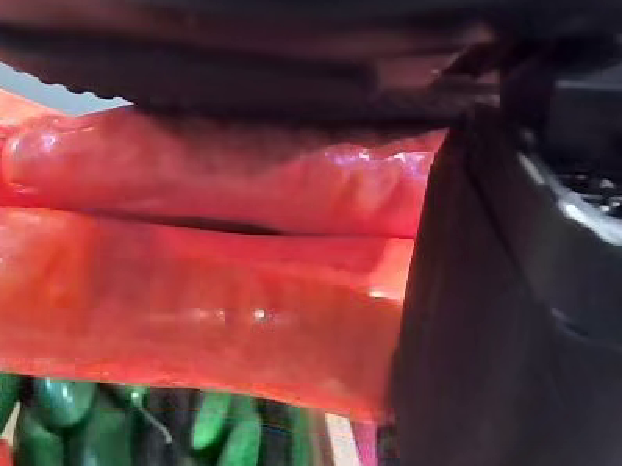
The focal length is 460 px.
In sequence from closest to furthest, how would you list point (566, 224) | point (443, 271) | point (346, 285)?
point (566, 224) < point (443, 271) < point (346, 285)

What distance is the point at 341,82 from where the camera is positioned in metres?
0.064

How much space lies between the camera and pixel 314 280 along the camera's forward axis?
9.0 cm

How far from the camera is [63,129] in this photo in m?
0.093

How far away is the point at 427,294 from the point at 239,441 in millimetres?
365

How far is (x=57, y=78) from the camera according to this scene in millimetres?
68

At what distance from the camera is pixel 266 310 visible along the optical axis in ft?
0.296

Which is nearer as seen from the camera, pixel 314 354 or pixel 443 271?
pixel 443 271

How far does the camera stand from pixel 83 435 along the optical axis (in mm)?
337

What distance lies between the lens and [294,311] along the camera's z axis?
90mm

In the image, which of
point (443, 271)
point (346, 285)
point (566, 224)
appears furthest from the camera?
point (346, 285)

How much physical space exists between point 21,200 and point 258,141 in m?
0.050

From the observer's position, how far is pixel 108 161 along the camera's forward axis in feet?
0.293

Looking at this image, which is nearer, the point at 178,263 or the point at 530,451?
the point at 530,451

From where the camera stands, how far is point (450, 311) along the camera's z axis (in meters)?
0.062

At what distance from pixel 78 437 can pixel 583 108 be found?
0.378 metres

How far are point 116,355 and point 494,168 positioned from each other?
0.078 m

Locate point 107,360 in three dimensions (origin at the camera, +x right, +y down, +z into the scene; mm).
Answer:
(-40, 25, 93)

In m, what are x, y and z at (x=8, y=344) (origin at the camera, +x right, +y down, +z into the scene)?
(-0.058, 0.021, 0.093)

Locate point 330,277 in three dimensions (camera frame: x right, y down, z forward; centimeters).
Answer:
(0.4, 0.9, 9.0)

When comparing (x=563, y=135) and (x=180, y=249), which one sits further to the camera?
(x=180, y=249)

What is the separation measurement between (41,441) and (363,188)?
33.9cm
